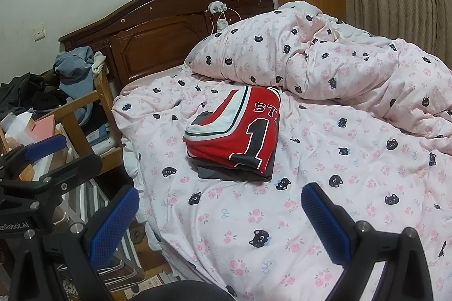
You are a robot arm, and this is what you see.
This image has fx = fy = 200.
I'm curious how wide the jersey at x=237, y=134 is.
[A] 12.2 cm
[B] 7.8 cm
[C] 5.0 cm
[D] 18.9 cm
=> D
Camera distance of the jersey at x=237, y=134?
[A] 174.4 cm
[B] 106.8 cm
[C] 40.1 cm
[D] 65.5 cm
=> C
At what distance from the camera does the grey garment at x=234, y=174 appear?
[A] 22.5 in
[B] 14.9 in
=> B
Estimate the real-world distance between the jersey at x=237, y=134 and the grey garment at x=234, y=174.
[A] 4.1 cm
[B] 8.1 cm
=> B
